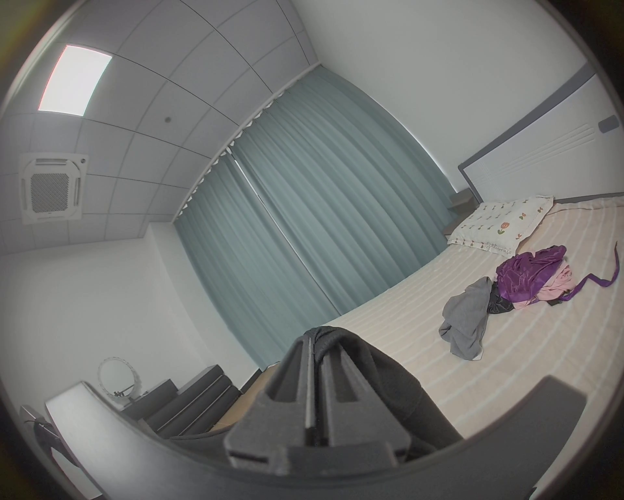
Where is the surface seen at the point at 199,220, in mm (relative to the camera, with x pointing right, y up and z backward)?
(-1704, 445, -2248)

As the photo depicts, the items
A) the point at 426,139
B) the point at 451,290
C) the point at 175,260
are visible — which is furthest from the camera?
the point at 175,260

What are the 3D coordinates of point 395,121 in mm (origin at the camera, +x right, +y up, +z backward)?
(871, 1329, -1366)

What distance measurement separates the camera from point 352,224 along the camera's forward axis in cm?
161.8

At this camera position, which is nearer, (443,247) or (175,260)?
(443,247)

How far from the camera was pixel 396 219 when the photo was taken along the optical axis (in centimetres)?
149.6

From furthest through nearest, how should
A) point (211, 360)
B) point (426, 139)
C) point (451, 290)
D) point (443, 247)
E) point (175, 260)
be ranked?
point (175, 260), point (211, 360), point (443, 247), point (426, 139), point (451, 290)

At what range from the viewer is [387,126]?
139.8 cm

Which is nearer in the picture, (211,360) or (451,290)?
(451,290)

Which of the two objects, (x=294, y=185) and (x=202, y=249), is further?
(x=202, y=249)

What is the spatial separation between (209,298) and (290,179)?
2.102 metres

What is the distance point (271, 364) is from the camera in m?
2.199

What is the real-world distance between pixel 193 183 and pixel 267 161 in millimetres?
1310

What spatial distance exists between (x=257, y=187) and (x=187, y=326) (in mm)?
2131

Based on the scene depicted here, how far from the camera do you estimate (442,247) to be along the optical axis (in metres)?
1.397

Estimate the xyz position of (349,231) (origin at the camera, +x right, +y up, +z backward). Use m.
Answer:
(0.375, 0.183, -1.634)

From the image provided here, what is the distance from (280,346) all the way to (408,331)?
1.930 m

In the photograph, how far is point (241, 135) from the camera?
6.153 feet

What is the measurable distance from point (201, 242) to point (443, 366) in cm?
286.9

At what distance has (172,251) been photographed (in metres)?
2.181

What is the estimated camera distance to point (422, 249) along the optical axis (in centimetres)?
145.4

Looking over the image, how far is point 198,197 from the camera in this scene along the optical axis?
2214 mm

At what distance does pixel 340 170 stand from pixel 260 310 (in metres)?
1.916
